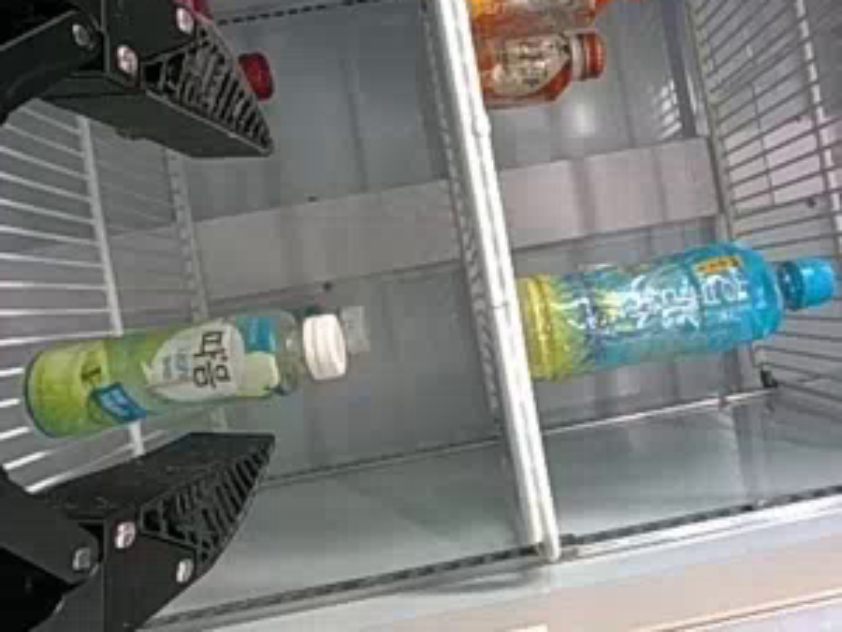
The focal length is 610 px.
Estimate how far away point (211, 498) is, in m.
0.149
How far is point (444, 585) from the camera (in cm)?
32.4
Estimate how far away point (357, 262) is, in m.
0.632
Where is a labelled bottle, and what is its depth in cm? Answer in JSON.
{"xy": [697, 301], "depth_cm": 35.3}
